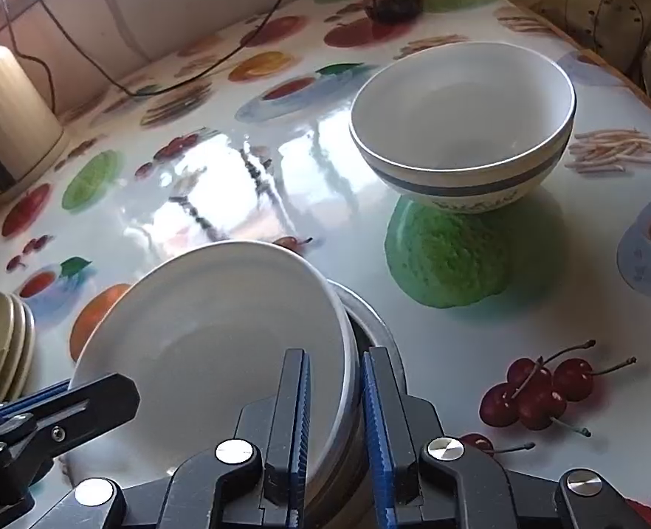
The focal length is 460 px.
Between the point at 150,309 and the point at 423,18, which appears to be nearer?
the point at 150,309

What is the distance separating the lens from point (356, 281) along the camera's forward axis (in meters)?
0.23

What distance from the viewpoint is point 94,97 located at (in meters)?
0.64

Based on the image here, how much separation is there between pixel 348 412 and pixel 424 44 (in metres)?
0.36

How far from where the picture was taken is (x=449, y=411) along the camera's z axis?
0.560 feet

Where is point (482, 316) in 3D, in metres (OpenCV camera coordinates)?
(0.069, 0.024, 0.191)

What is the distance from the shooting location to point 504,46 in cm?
21.2

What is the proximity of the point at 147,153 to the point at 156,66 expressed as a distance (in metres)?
0.28

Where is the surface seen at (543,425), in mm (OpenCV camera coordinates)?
(83, 62, 152)

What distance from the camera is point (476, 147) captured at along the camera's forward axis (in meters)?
0.23

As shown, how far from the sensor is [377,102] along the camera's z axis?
0.23 metres

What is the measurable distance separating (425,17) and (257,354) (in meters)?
0.40

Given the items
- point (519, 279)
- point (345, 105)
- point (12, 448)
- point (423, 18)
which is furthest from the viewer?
point (423, 18)

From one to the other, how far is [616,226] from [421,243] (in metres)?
0.10

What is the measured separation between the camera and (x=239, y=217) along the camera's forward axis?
0.29 meters

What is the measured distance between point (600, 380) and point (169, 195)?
1.040ft

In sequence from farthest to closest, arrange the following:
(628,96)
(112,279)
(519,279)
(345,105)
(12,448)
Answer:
(345,105) > (112,279) > (628,96) > (519,279) > (12,448)

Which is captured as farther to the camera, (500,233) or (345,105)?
(345,105)

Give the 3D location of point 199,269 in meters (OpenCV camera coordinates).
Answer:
(-0.047, 0.002, 0.166)

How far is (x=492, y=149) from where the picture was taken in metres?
0.23

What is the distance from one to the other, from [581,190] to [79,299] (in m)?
0.34

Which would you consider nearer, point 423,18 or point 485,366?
point 485,366

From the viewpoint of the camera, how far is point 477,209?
0.19 m
